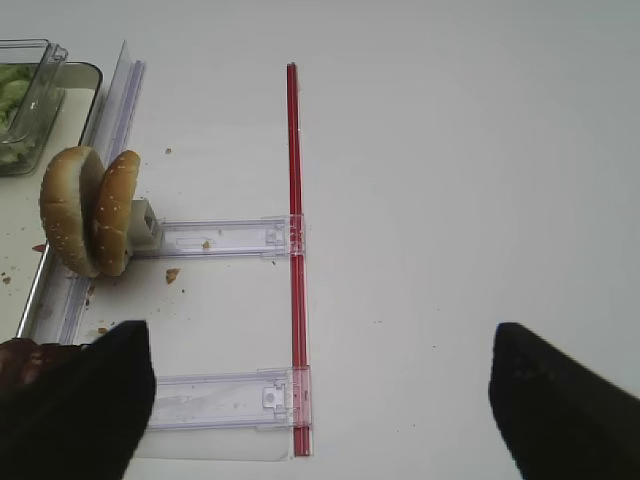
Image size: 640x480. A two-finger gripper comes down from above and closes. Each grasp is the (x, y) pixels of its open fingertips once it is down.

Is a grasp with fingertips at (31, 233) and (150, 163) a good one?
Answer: Yes

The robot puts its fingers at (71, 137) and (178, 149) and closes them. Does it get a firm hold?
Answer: No

